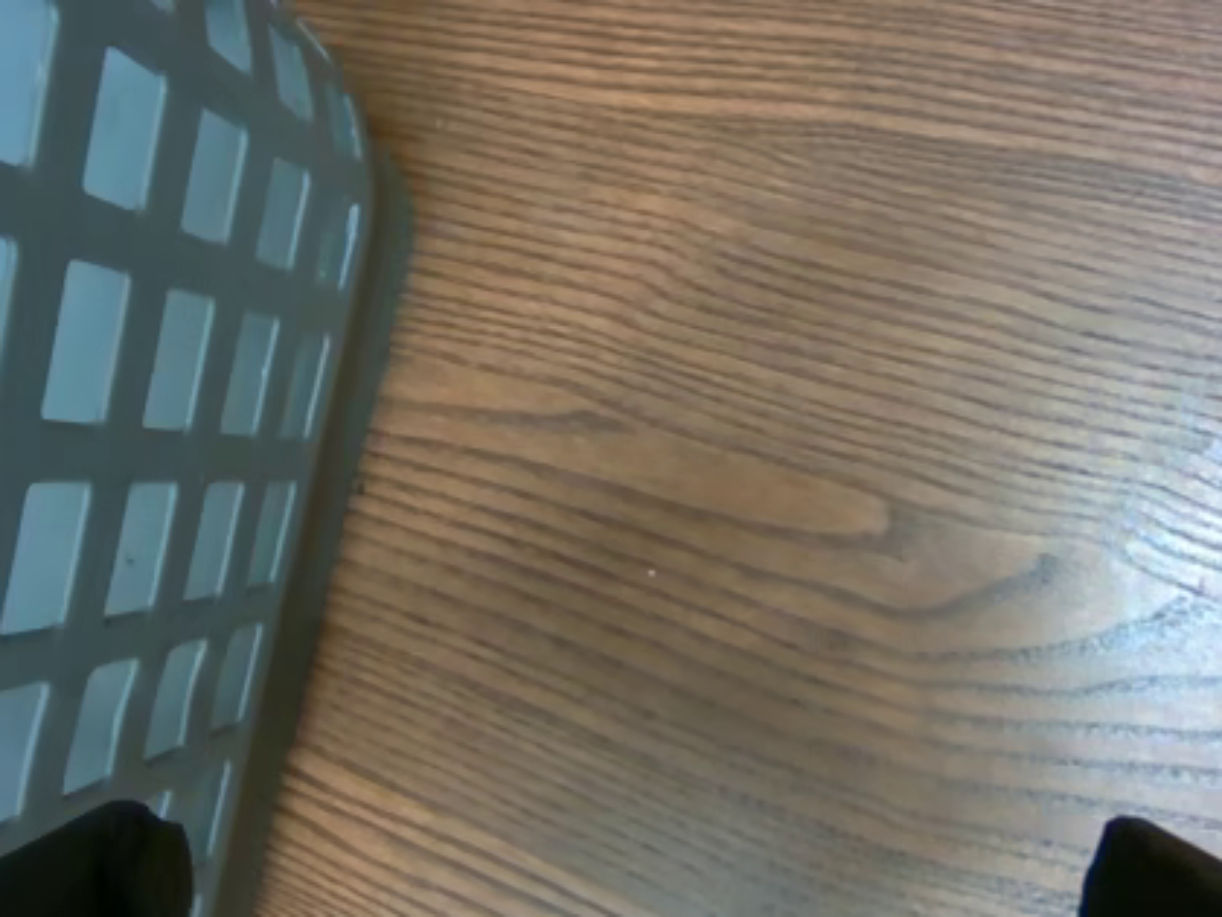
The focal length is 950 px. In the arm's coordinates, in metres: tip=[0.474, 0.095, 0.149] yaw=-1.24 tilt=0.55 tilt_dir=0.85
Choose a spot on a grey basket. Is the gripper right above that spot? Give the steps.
Grey basket: pixel (50, 213)
Going straight down, the gripper lands at: (794, 670)
Offset right in the image: about -0.094 m
Offset up in the image: about 0.080 m
Image right, in the arm's axes = (cos(yaw), sin(yaw)) = (cos(-1.24), sin(-1.24)) = (0.325, -0.946)
Image up, in the arm's axes = (-sin(yaw), cos(yaw)) = (0.946, 0.325)
Move = offset right * image right + offset up * image up = -0.094 * (0.325, -0.946) + 0.080 * (0.946, 0.325) = (0.045, 0.115) m
Goal = tip + move = (0.474, 0.095) + (0.045, 0.115) = (0.519, 0.210) m
Distance to move = sqrt(0.045^2 + 0.115^2) = 0.123 m
Lined up (within 0.02 m)? 0.123 >= 0.02, so no
